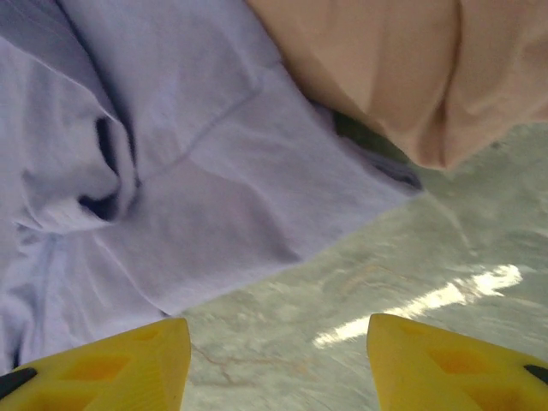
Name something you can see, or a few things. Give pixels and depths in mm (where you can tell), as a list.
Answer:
- pink garment (385, 69): 83 mm
- shirt (196, 162)

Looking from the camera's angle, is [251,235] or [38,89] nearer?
[251,235]

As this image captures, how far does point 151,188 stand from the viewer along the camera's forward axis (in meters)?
0.149

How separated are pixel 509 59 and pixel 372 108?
32mm

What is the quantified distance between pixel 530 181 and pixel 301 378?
13.2 cm

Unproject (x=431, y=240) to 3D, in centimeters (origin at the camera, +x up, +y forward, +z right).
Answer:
(-1.2, 12.1, 5.7)

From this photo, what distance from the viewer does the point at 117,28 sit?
0.456 feet

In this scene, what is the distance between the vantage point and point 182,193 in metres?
0.142

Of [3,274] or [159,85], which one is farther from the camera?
[3,274]

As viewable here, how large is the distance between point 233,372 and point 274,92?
158 mm

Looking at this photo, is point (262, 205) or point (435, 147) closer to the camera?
point (435, 147)

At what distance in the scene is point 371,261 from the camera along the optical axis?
0.133 meters

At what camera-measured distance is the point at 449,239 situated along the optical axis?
11.8cm

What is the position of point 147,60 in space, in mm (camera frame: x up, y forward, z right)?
(59, 135, -52)

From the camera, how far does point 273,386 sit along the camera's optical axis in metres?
0.178

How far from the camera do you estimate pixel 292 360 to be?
0.548 ft

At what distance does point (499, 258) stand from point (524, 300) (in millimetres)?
17

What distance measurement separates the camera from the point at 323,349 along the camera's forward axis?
15.7 cm
